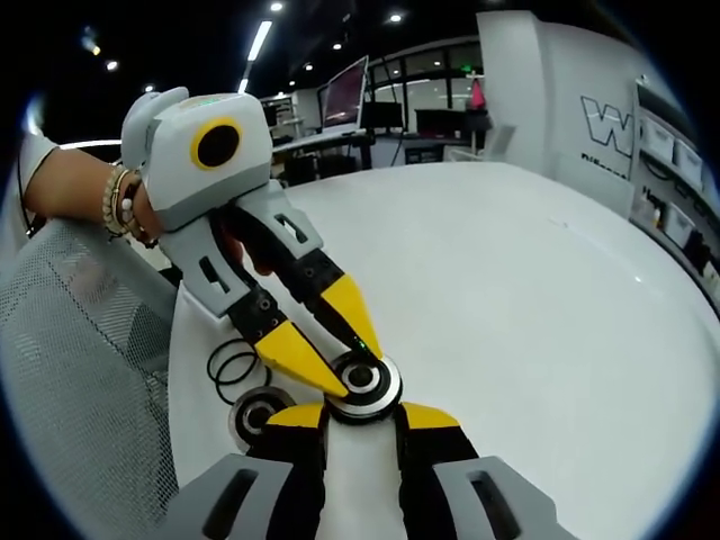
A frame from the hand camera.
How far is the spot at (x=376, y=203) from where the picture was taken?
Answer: About 37 centimetres
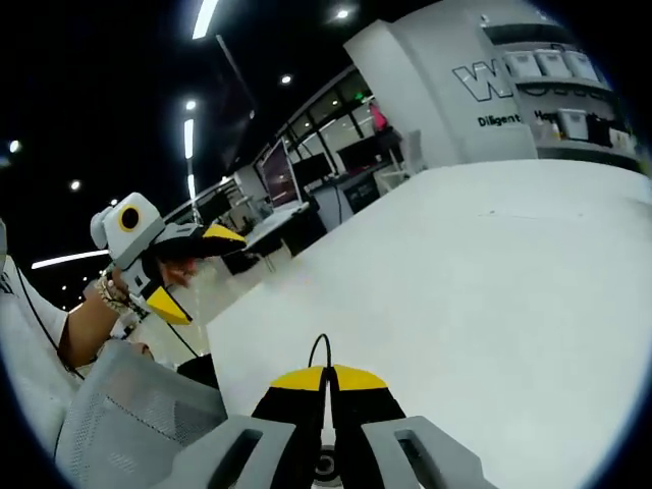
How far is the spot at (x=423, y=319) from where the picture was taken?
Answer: About 24 centimetres
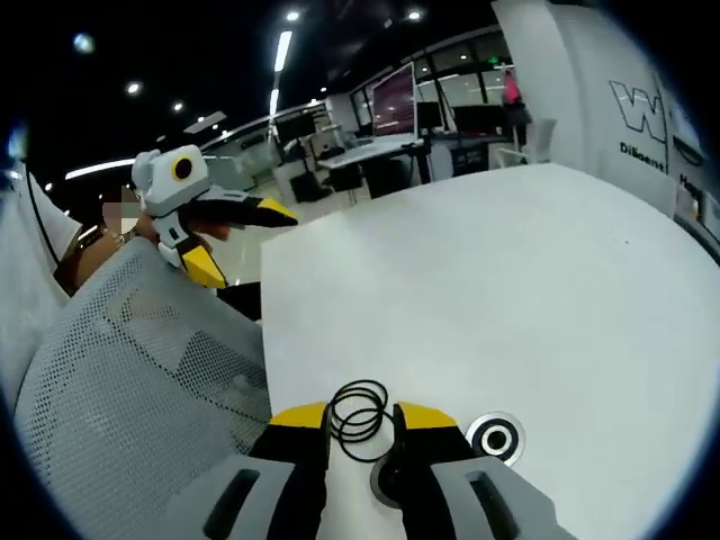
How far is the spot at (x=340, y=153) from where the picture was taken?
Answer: About 76 centimetres
